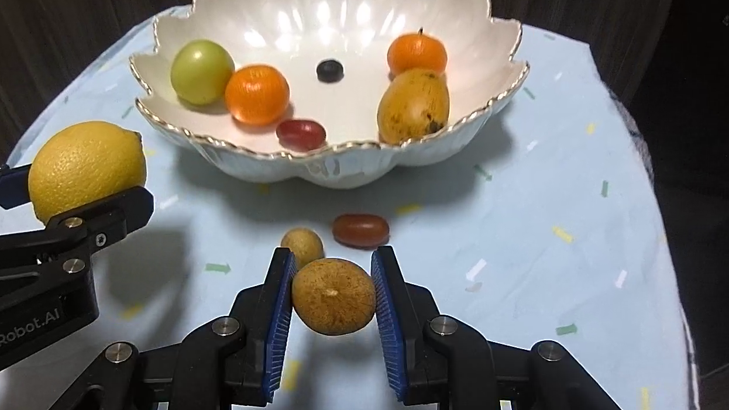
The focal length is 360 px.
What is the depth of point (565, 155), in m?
0.224
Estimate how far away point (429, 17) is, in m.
0.303
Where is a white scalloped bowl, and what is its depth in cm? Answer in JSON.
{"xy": [309, 14], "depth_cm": 33.9}
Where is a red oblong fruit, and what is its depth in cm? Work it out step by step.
Position in the image: (296, 133)
Endpoints: (276, 134), (325, 136)
Apparent size = sqrt((325 - 276)^2 + (136 - 134)^2) = 49 px
Actual size ≈ 3.3 cm
Depth = focal length * actual size / apparent size = 360 * 3.3 / 49 = 24.2 cm
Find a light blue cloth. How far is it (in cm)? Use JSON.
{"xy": [533, 234], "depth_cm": 18.7}
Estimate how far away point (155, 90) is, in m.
0.217
